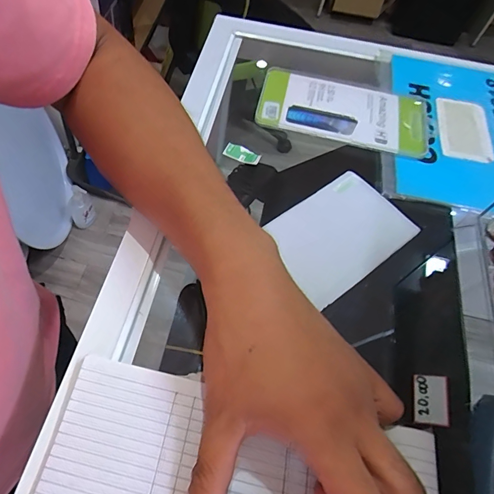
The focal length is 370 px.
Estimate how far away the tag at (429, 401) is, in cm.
30.8
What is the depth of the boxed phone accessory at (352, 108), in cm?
38.6
